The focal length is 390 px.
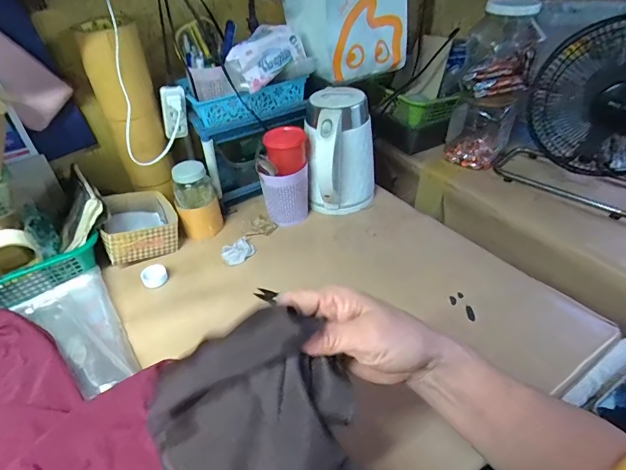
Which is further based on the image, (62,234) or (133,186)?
(133,186)

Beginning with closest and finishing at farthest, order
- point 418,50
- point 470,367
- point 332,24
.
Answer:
point 470,367 → point 332,24 → point 418,50

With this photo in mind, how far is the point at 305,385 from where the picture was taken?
9.89 inches

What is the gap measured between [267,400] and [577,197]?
847 mm

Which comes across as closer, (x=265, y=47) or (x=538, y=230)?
(x=265, y=47)

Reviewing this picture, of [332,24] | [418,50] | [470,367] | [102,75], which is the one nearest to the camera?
[470,367]

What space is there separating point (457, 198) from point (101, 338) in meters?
0.779

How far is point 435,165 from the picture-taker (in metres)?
0.974

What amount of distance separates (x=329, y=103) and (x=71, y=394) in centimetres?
60.6

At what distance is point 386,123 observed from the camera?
103.3 centimetres

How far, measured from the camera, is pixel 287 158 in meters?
0.698

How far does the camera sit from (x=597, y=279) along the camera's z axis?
0.754 meters

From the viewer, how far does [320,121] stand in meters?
0.677

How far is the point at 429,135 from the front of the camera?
109.1 cm

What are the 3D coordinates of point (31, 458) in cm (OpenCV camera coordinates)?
(-30.0, 23.7, 39.3)

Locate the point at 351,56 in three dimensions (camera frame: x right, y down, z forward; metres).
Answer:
(0.079, -0.374, 0.821)

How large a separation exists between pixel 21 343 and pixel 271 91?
1.964ft

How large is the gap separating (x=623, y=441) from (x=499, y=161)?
0.809 m

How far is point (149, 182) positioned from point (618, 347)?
86.6 cm

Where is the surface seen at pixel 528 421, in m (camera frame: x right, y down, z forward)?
(0.167, 0.145, 0.314)

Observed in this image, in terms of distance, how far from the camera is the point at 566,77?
2.536 feet

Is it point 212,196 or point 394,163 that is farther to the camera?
point 394,163

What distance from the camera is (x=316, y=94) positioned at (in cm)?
72.8
